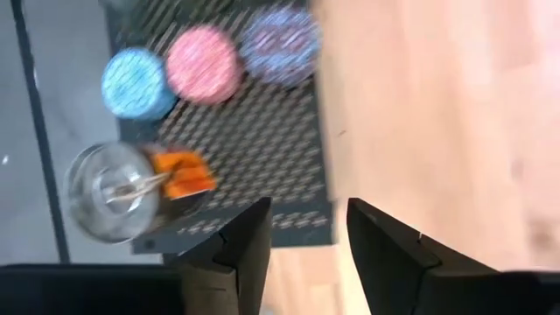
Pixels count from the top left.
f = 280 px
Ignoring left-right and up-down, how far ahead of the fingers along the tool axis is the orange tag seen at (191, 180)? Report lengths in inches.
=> about 4.7 inches
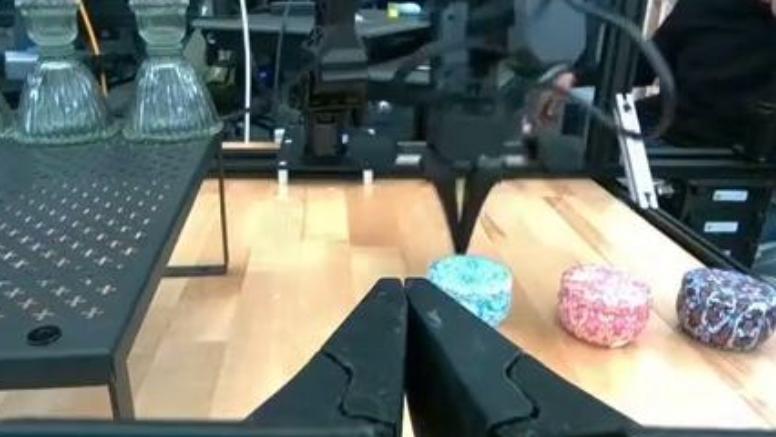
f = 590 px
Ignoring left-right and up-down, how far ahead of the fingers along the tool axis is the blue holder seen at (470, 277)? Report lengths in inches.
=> about 11.6 inches
